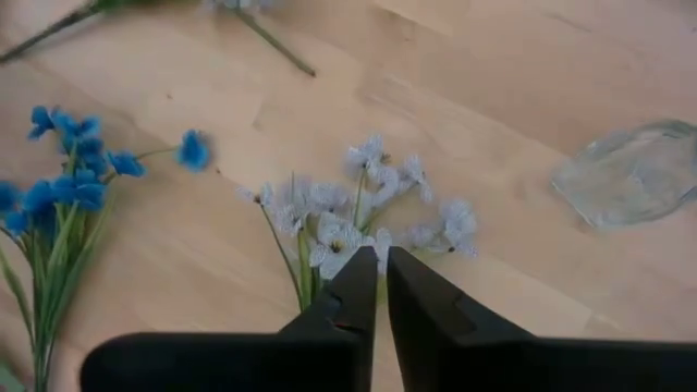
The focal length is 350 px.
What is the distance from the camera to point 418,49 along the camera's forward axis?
0.947ft

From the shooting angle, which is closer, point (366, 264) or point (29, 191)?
point (366, 264)

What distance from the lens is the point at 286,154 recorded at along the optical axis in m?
0.29

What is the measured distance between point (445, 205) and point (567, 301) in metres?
0.12

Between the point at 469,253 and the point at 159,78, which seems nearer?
the point at 469,253

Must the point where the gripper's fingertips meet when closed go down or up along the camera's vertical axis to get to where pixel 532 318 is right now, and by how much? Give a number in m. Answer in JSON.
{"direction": "down", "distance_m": 0.073}

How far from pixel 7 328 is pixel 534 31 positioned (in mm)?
516

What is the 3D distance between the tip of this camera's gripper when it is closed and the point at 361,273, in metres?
0.03

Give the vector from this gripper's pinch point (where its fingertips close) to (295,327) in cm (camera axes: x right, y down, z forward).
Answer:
(-2.0, 0.3, -5.0)

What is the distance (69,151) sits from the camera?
0.28 m

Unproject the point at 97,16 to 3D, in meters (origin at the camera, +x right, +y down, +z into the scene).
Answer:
(-0.235, -0.169, 0.325)

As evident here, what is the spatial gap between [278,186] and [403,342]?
0.22 meters

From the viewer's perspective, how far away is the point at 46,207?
0.928 ft

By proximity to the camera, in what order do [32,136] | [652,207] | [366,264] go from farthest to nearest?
[32,136]
[652,207]
[366,264]

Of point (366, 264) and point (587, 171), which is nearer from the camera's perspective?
point (366, 264)

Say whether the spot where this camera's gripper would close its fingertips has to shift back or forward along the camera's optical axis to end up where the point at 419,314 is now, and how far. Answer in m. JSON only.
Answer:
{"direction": "back", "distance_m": 0.039}

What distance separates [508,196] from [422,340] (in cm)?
23.3

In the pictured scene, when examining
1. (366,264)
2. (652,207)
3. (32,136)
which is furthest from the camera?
(32,136)

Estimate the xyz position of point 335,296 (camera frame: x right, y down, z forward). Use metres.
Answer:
(-0.003, 0.020, 0.070)

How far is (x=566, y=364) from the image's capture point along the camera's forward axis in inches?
1.37

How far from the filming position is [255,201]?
29.2 cm

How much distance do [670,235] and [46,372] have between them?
51.0 cm

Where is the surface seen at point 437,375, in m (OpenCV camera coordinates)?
(0.016, 0.032, 0.063)

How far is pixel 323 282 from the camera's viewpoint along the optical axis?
0.26m

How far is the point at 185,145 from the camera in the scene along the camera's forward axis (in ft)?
0.98

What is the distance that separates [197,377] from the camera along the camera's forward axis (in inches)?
1.38

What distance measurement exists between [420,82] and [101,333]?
34.2cm
